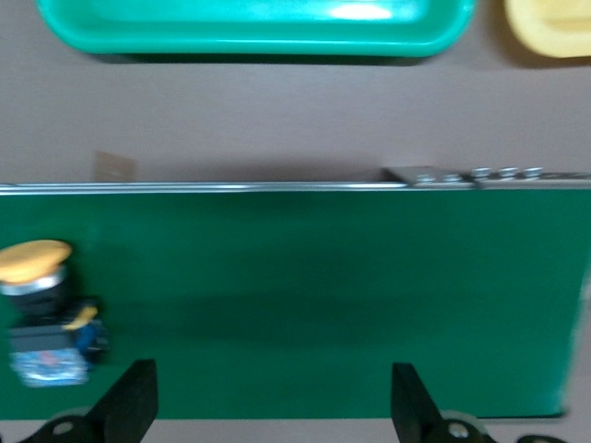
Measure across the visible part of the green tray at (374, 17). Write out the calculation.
True span ~ 24.7 cm
Opposite edges: (43, 17), (469, 17)
Span in pixels = 469 - 43 = 426 px
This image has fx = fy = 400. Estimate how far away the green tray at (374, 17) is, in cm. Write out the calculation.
Depth = focal length * true span / span in pixels = 400 * 24.7 / 426 = 23.2 cm
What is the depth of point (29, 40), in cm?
25.7
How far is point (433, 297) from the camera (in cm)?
23.0
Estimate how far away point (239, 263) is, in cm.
22.4
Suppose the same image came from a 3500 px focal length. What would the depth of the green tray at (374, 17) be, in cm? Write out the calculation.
Depth = focal length * true span / span in pixels = 3500 * 24.7 / 426 = 202.9 cm
